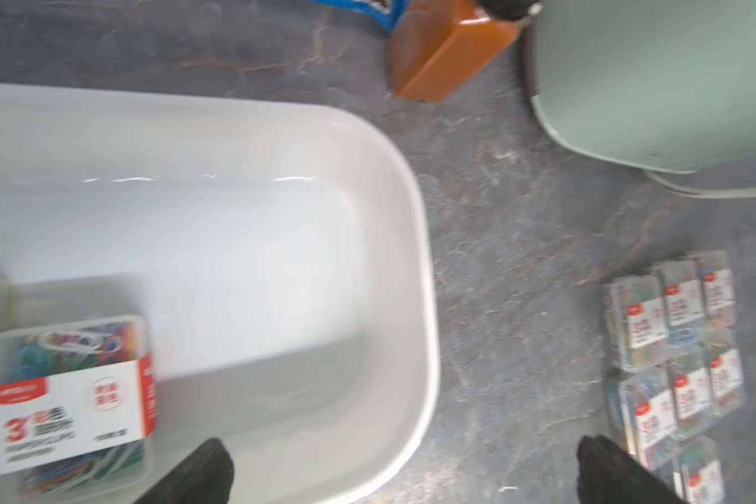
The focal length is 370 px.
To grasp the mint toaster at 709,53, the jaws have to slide right.
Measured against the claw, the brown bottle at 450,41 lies right.
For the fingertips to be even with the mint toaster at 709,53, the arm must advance 0.154m.
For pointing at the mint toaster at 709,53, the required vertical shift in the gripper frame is up.
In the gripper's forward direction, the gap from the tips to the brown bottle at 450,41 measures 0.152m.
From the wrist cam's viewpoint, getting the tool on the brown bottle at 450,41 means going up.
